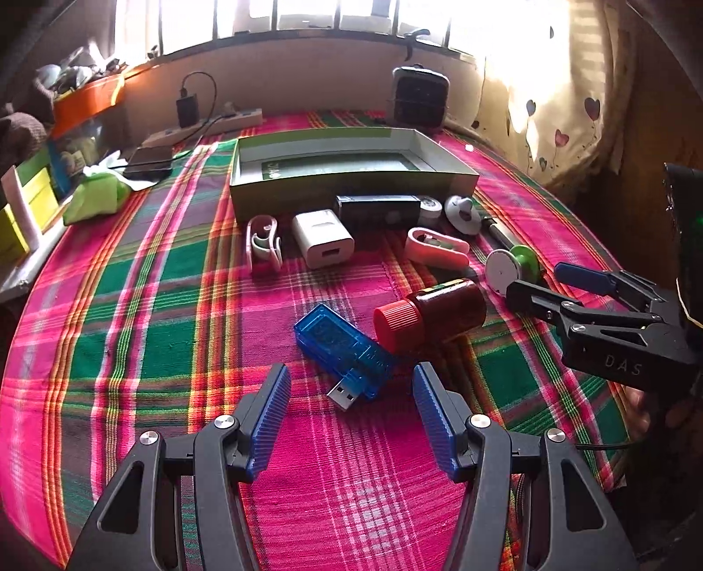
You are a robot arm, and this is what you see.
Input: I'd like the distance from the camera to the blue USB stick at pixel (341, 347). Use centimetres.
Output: 12.9 centimeters
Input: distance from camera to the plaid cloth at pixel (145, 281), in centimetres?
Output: 16.2 centimeters
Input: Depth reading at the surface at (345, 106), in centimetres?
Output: 53.2 centimeters
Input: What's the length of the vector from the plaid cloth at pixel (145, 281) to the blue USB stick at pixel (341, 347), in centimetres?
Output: 15.8 centimeters
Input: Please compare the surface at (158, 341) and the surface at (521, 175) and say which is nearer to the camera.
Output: the surface at (158, 341)
